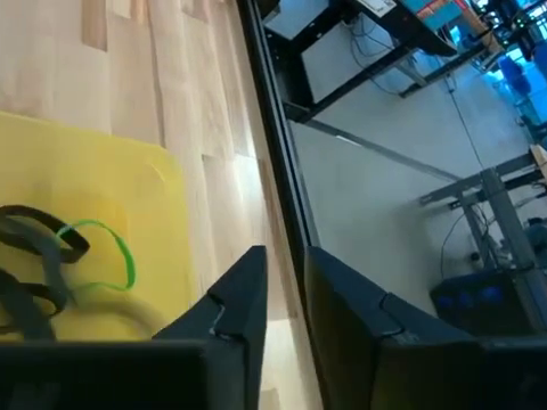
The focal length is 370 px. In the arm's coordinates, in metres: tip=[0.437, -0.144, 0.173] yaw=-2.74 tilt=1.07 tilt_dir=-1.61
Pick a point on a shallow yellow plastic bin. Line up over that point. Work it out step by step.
Shallow yellow plastic bin: at (84, 174)
Spot straight below the gripper: (96, 352)
Gap right in the picture: about -0.040 m
Gap up in the picture: about 0.106 m
Picture right, in the arm's axes = (cos(yaw), sin(yaw)) = (cos(-2.74), sin(-2.74)) = (-0.920, -0.391)
Picture up, in the arm's axes = (-sin(yaw), cos(yaw)) = (0.391, -0.920)
Move = gap right * picture right + gap up * picture up = -0.040 * (-0.920, -0.391) + 0.106 * (0.391, -0.920) = (0.078, -0.082) m
Target = tip + move = (0.437, -0.144) + (0.078, -0.082) = (0.515, -0.226) m
Distance to move = sqrt(0.078^2 + (-0.082)^2) = 0.113 m
Lined up before the move (within 0.02 m)? 0.113 >= 0.02, so no
